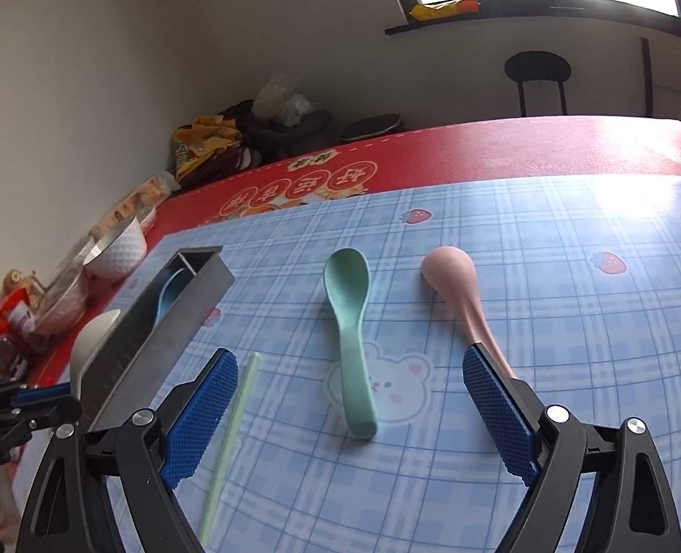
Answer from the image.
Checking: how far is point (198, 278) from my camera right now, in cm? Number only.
27.6

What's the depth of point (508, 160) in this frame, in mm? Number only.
307

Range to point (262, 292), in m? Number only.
0.288

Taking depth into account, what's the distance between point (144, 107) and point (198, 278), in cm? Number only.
100.2

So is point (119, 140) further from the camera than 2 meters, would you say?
No

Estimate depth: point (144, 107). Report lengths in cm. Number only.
83.2

